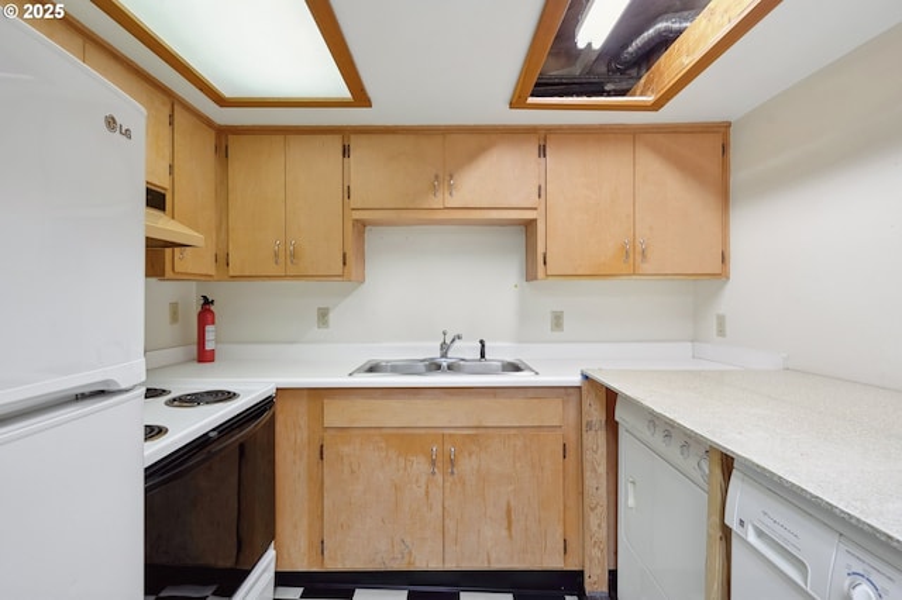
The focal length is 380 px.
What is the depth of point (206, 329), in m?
2.03
